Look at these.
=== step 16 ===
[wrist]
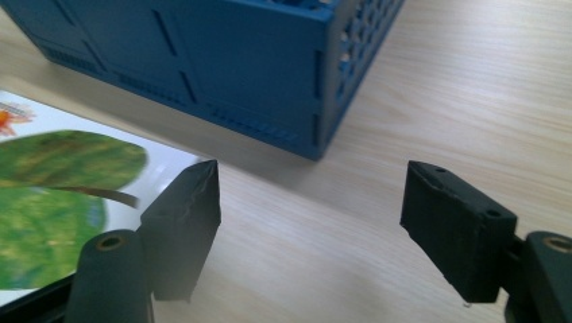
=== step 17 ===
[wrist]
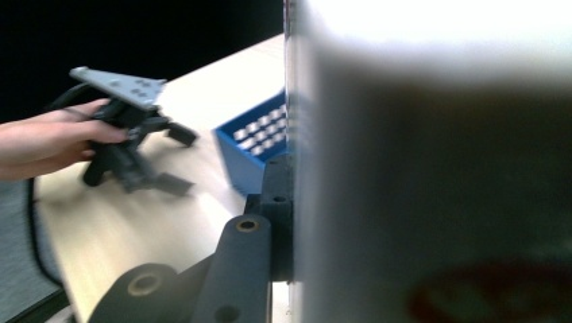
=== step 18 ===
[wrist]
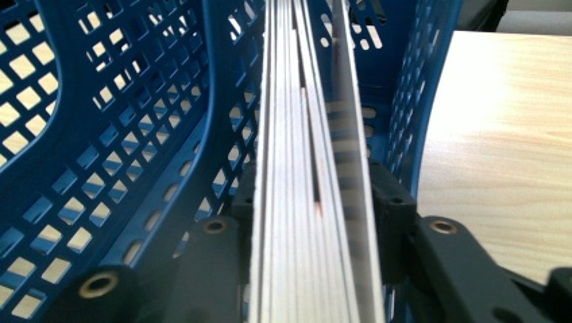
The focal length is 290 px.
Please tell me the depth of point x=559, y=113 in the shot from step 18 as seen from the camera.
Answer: It's about 10 in away.
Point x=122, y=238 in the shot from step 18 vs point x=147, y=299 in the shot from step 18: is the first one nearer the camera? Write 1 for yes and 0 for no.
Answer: 0
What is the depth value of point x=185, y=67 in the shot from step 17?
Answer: Approximately 41 in.
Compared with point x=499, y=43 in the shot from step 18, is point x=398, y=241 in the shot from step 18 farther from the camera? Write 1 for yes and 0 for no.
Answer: 0
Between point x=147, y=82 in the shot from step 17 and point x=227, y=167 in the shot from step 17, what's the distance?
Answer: That's roughly 5 in.
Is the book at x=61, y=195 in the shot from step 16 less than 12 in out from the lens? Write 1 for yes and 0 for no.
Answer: 1
